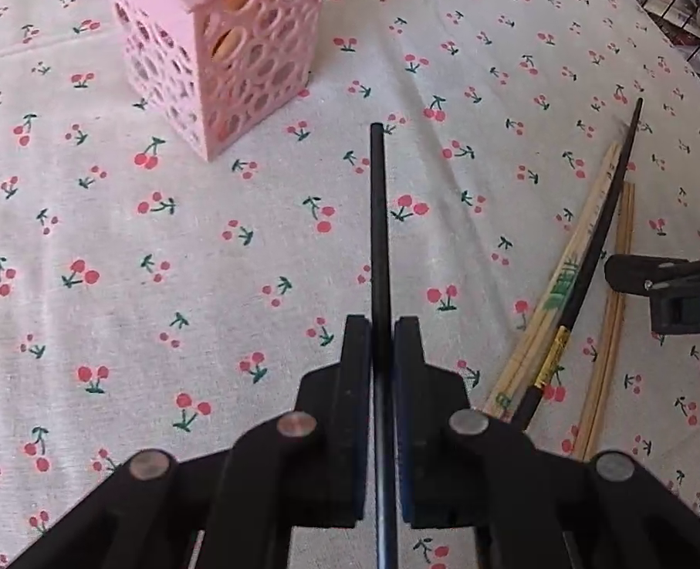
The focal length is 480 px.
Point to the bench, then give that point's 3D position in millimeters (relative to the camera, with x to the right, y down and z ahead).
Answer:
(16,205), at (-158, -30, 182)

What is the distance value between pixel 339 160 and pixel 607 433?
7.12 inches

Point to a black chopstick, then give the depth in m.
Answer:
(379, 228), 0.141 m

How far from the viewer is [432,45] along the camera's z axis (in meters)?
0.26

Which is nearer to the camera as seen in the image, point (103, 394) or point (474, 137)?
point (103, 394)

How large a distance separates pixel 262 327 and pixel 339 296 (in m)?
0.03

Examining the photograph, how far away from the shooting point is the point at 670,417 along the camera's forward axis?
19.6 centimetres

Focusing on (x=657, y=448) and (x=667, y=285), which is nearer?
(x=667, y=285)

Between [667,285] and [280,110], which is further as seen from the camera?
[280,110]

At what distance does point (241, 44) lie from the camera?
15.4cm

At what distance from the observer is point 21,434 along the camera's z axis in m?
0.15

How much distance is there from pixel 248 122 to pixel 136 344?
0.366 ft

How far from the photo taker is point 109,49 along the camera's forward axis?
21.3 cm

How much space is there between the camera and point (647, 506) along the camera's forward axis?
0.178ft

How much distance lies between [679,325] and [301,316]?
0.15m

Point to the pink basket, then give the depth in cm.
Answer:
(248, 35), 15.3 cm

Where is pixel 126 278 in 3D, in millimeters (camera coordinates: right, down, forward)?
(-93, 0, 183)

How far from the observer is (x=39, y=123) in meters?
0.19

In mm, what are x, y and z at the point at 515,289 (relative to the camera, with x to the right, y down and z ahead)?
(76, 4, 209)

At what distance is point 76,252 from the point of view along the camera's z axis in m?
0.18
